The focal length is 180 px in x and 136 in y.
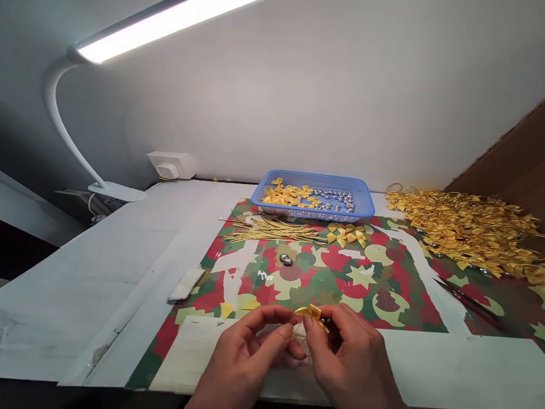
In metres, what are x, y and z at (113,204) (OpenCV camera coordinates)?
(-0.393, 0.001, 0.524)

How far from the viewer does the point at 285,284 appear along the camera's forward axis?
295mm

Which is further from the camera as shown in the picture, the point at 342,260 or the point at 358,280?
the point at 342,260

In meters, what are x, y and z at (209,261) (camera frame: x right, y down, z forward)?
(-0.106, 0.131, 0.336)

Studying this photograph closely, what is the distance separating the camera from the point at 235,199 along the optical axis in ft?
1.620

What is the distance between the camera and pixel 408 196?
473 mm

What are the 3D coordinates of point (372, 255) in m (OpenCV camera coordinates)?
(0.195, 0.133, 0.331)

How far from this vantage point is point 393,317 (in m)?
0.243

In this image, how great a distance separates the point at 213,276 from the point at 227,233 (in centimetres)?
10.7

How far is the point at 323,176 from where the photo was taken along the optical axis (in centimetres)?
50.0

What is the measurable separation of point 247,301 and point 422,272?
307 millimetres

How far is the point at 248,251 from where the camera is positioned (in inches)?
13.75

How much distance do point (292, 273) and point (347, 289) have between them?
9.5 centimetres

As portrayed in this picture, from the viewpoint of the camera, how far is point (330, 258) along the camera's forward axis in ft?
1.083

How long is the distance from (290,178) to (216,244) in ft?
0.978

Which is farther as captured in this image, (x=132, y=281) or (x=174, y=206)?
(x=174, y=206)

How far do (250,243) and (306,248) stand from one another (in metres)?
0.111

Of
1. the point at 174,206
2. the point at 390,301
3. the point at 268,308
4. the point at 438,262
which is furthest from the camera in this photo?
the point at 174,206

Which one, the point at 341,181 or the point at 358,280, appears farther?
the point at 341,181

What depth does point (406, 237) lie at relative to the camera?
0.362m

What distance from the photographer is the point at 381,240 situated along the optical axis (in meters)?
0.360

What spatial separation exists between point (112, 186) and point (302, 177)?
47.9 cm

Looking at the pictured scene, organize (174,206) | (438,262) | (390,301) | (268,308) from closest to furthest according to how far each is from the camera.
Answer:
(268,308) < (390,301) < (438,262) < (174,206)
